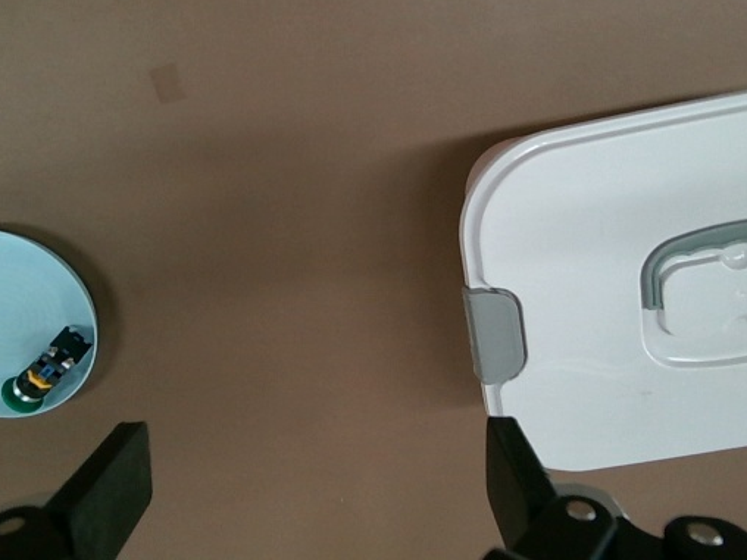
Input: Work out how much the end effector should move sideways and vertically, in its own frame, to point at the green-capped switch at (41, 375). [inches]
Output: 10.5 left, 4.3 down
